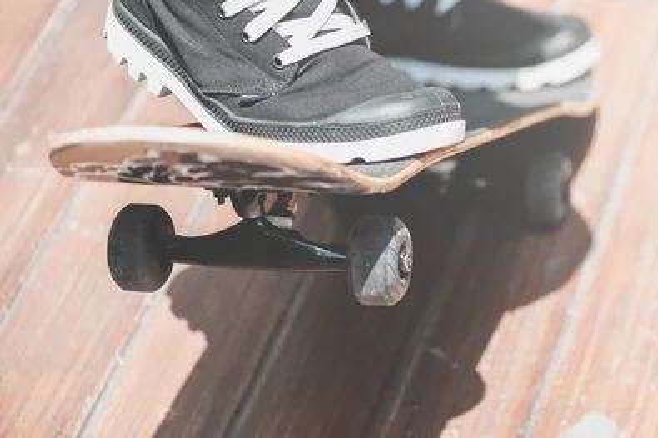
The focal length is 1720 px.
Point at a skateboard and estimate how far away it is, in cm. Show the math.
Pixel: (279, 175)
Endpoints: (59, 170), (583, 155)
Size in the image = √((583 - 59)² + (170 - 155)²) = 524 px
True size ≈ 36.8 cm
Depth = focal length · true size / size in the image = 1720 · 36.8 / 524 = 120.8 cm
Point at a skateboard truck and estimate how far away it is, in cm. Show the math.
Pixel: (259, 248)
Endpoints: (109, 238), (412, 255)
Size in the image = √((412 - 109)² + (255 - 238)²) = 303 px
True size ≈ 21.3 cm
Depth = focal length · true size / size in the image = 1720 · 21.3 / 303 = 120.9 cm
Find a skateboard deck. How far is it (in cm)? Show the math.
Pixel: (284, 160)
Endpoints: (59, 170), (593, 110)
Size in the image = √((593 - 59)² + (170 - 110)²) = 537 px
True size ≈ 34.7 cm
Depth = focal length · true size / size in the image = 1720 · 34.7 / 537 = 111.1 cm
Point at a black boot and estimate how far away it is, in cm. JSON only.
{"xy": [262, 32], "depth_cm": 121.5}
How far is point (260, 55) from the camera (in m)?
1.217
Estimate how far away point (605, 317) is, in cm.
135.2
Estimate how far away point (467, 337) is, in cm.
134.2
